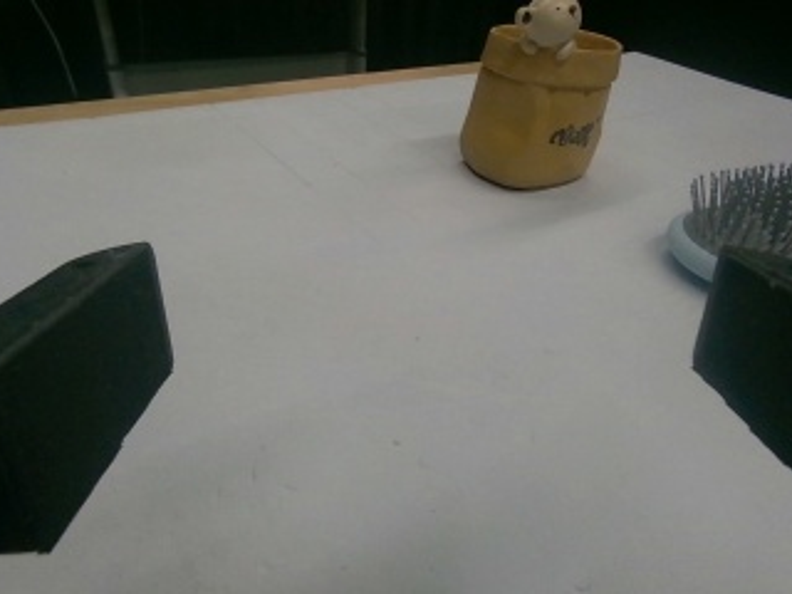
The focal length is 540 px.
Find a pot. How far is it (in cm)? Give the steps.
Position in the image: (543, 112)
Edges: (478, 76), (604, 112)
Apparent size = √((604 − 478)² + (112 − 76)²) = 131 px
Physical size ≈ 7.5 cm
Depth = focal length × physical size / apparent size = 540 × 7.5 / 131 = 30.9 cm
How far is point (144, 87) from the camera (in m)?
1.53
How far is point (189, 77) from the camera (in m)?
1.59
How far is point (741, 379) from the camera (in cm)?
8.0
